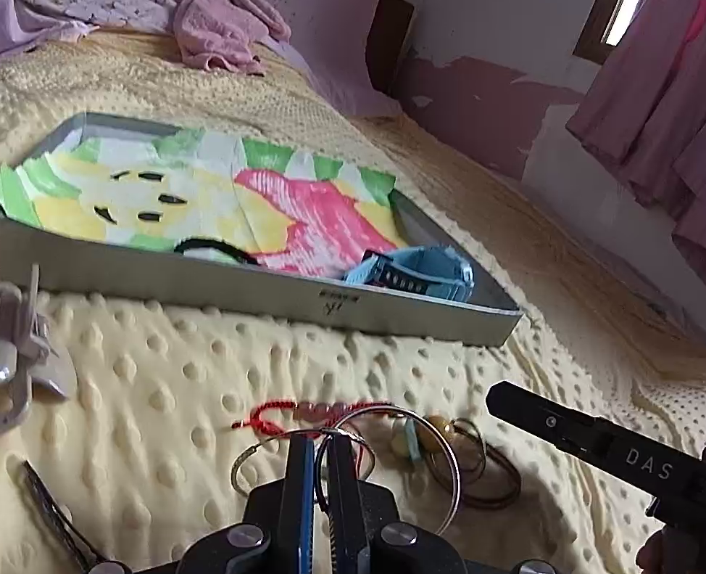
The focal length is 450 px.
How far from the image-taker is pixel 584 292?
0.79m

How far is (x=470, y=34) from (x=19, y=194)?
1722mm

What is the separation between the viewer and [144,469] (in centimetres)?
13.8

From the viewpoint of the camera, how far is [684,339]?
73.8 centimetres

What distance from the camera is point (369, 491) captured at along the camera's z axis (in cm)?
9.1

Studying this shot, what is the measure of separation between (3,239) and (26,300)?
5.8 centimetres

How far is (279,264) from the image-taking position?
295 mm

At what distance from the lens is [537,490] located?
20.7 cm

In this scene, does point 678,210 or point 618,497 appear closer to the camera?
point 618,497

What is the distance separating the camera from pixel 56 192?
0.800ft

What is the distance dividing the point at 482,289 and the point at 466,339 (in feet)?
0.25

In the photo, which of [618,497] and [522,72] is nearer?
[618,497]

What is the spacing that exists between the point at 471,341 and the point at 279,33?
1246 mm

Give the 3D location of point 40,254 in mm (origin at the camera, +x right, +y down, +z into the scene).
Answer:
(-141, -19, 167)

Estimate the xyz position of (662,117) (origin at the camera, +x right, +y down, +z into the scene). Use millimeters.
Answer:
(736, -419, 818)

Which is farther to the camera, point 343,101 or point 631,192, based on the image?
point 343,101

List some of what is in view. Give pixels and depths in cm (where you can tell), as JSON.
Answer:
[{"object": "grey tray", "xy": [252, 300], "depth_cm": 22.4}, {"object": "black hair tie", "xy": [215, 245]}, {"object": "pink cloth", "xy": [224, 24], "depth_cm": 104.9}, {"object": "yellow dotted blanket", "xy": [180, 381], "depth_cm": 17.2}, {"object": "red cord bracelet", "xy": [301, 411]}, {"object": "dark hairpin", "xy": [54, 510], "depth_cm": 10.7}]

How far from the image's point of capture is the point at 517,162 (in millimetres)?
1320
